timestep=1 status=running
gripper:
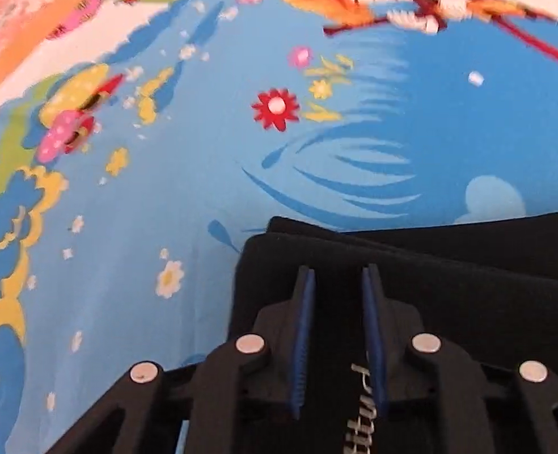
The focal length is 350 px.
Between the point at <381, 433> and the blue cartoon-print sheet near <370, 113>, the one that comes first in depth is the point at <381, 433>.
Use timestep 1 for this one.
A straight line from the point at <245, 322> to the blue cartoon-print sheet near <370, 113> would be 0.158m long.
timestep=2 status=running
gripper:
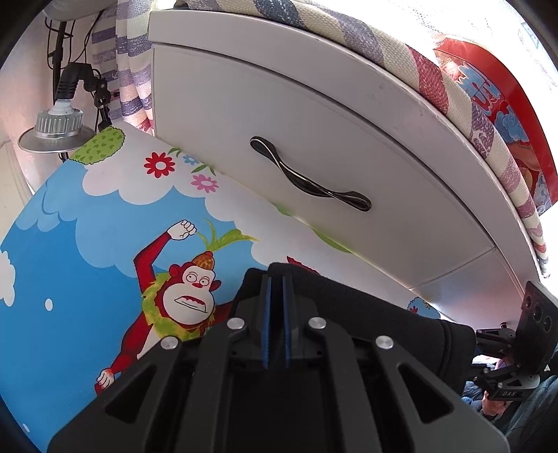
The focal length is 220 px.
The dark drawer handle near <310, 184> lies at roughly 0.177m from the camera.
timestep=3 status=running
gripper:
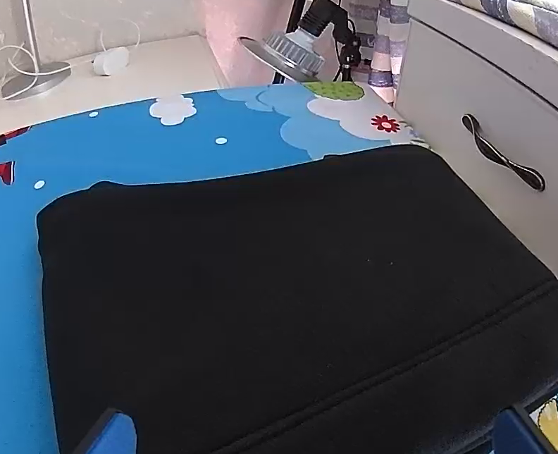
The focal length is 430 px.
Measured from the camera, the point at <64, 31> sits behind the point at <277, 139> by 0.315m.
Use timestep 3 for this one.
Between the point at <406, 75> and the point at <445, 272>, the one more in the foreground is the point at <445, 272>.
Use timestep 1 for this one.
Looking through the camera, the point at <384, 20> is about 0.273m away.
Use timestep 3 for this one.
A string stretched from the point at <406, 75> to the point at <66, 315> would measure 0.461m.
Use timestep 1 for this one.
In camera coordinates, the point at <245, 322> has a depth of 0.150m.
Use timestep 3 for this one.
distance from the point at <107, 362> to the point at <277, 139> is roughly 0.312m
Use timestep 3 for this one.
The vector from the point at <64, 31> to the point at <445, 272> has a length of 0.888m.
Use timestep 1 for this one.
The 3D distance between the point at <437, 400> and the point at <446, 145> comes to 0.187m.
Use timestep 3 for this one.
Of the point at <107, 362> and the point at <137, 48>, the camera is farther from the point at <137, 48>.
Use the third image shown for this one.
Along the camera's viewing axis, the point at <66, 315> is 0.239m out.
